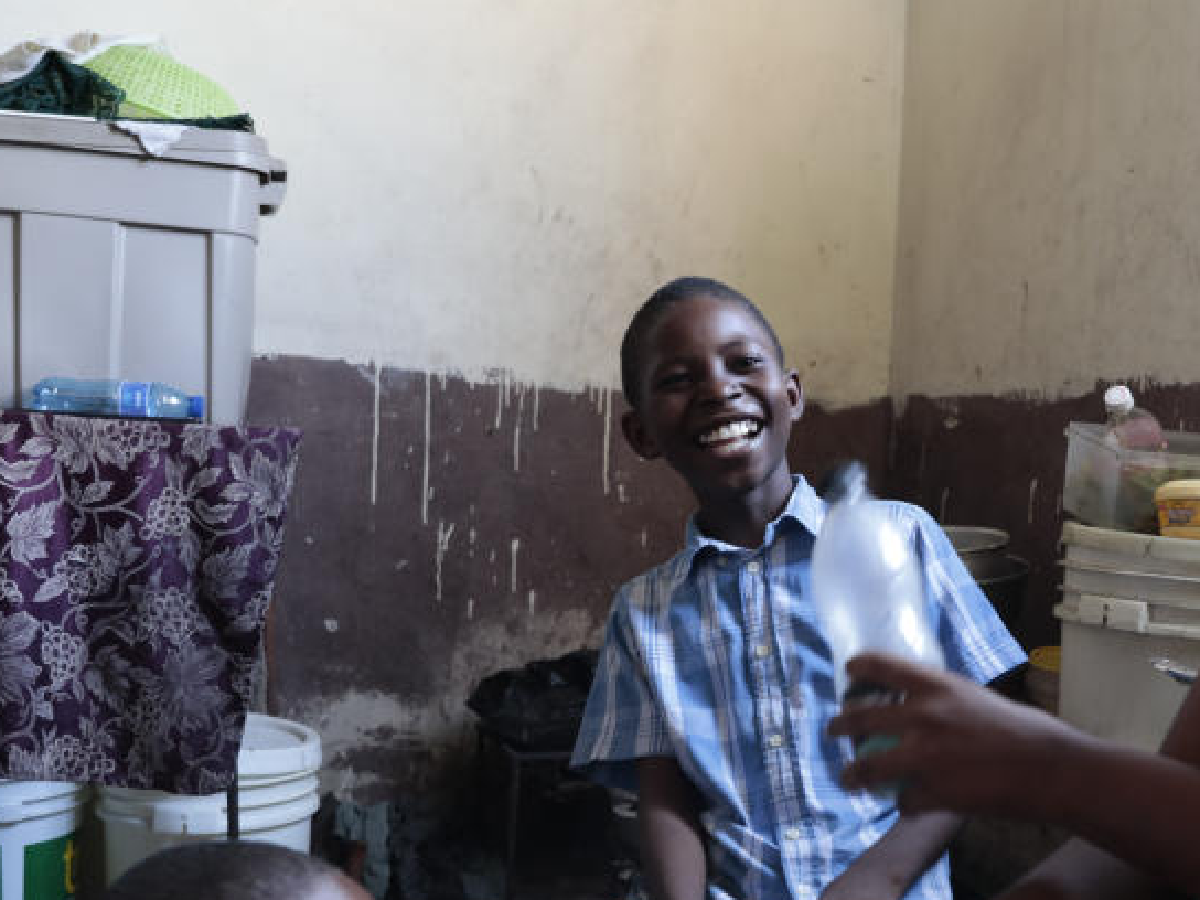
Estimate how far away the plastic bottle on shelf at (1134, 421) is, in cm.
225.6
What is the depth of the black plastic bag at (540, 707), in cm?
323.8
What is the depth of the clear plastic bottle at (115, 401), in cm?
238.9
